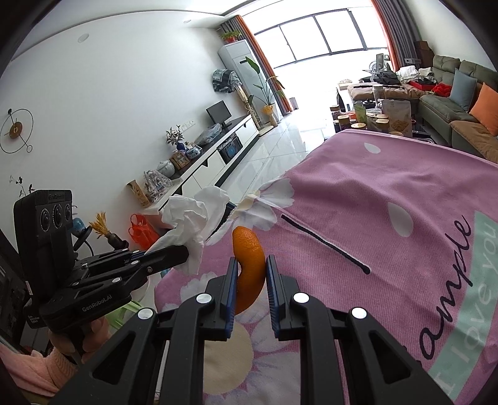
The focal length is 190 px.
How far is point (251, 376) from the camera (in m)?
0.110
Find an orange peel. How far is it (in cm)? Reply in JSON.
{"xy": [249, 264], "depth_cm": 11.4}
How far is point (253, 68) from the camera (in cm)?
243.9
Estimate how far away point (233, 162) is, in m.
2.255
